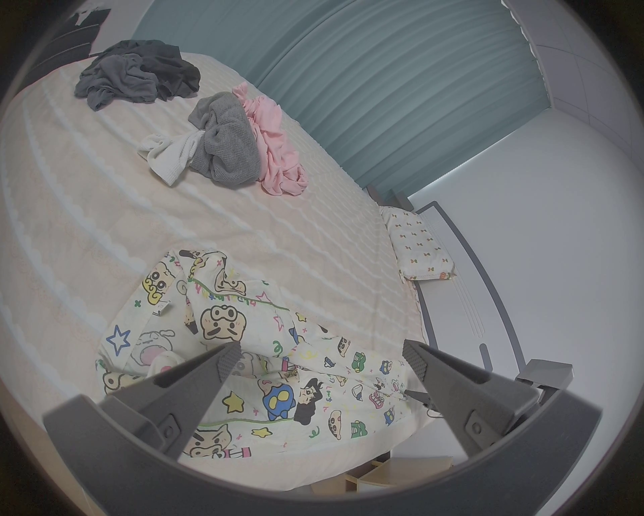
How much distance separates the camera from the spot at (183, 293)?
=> The depth of the spot at (183, 293) is 6.8 in.
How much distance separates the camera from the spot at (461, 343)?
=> The depth of the spot at (461, 343) is 28.1 in.
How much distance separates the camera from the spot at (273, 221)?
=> The depth of the spot at (273, 221) is 13.8 in.
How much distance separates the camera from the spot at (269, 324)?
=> The depth of the spot at (269, 324) is 8.0 in.
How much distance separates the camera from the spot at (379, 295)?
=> The depth of the spot at (379, 295) is 22.2 in.
